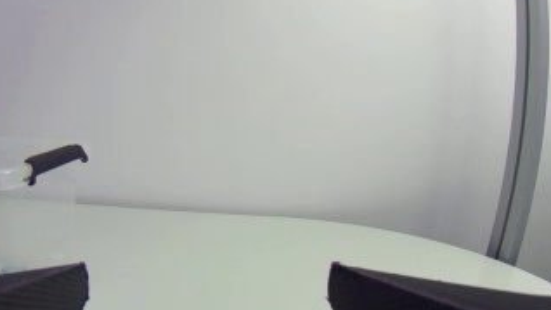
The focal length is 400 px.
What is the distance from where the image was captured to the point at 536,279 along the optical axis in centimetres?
55.5

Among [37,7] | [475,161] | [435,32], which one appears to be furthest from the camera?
[475,161]

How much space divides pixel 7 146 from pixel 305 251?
481mm

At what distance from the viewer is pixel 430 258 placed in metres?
0.639

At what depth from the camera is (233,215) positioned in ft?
2.582

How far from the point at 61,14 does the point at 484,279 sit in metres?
0.933

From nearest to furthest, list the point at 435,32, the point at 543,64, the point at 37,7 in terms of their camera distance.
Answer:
1. the point at 543,64
2. the point at 37,7
3. the point at 435,32

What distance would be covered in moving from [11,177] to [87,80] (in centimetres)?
51.3

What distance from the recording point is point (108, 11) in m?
0.709

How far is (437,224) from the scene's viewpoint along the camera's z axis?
884mm

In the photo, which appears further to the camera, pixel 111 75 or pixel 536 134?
pixel 111 75

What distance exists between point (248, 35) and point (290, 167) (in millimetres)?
279

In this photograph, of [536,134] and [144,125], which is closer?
[536,134]

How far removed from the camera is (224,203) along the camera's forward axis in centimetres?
80.7

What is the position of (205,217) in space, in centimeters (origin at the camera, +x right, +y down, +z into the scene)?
(-13.6, 12.2, 75.7)

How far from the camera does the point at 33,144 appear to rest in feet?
1.420

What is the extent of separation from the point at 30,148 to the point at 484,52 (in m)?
0.940

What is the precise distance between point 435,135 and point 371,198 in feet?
0.678

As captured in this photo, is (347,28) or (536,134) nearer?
(536,134)

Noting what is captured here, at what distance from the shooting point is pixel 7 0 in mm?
665

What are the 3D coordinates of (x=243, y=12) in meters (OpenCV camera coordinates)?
(-0.057, -0.283, 0.749)

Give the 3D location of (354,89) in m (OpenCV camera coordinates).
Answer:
(0.166, -0.136, 0.805)

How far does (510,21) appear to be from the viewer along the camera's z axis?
830 mm
